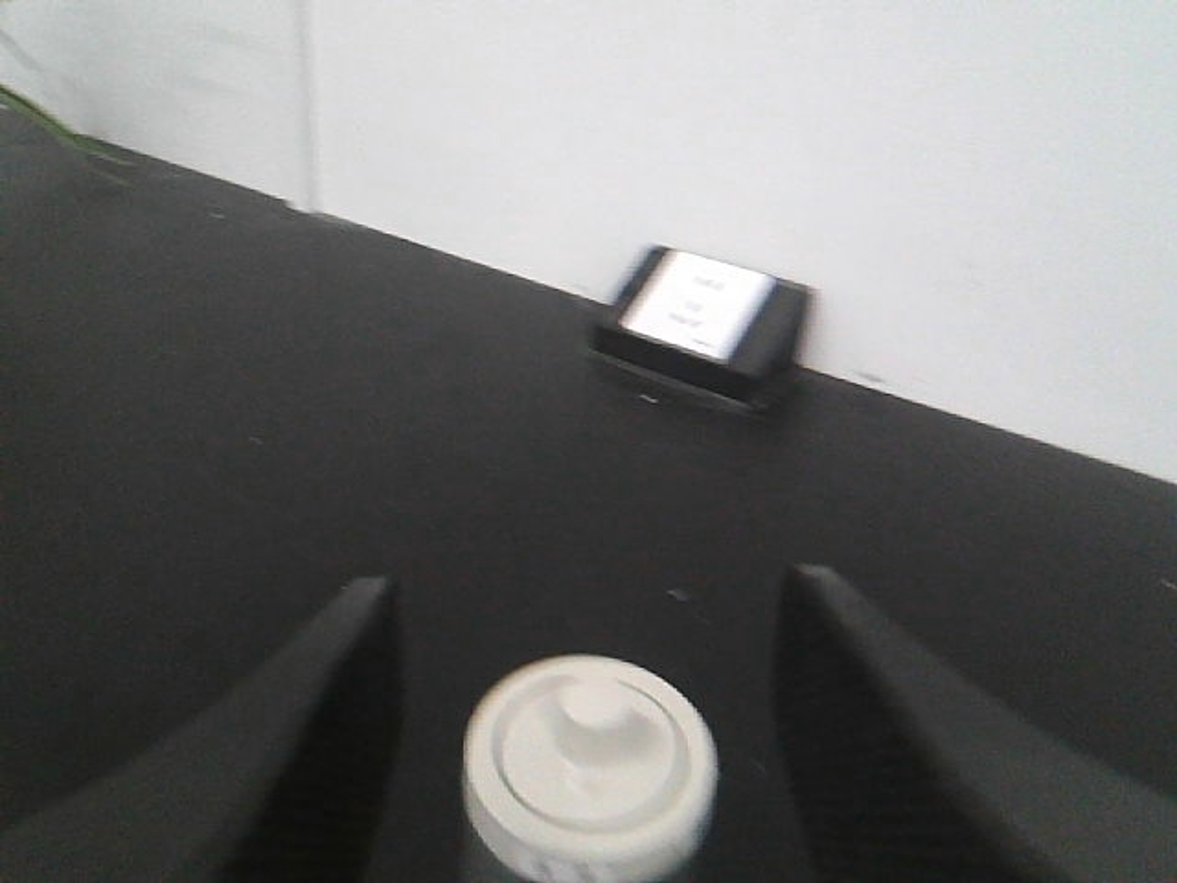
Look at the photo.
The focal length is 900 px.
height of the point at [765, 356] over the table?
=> 0.033 metres.
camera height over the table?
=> 0.326 metres.
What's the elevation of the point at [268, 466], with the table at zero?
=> 0.000 metres.
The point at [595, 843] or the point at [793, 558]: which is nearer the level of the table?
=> The point at [793, 558].
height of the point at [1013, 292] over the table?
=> 0.103 metres.
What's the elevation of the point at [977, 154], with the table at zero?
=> 0.188 metres.
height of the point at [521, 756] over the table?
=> 0.086 metres.
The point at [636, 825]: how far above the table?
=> 0.085 metres.
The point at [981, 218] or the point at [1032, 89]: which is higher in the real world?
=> The point at [1032, 89].
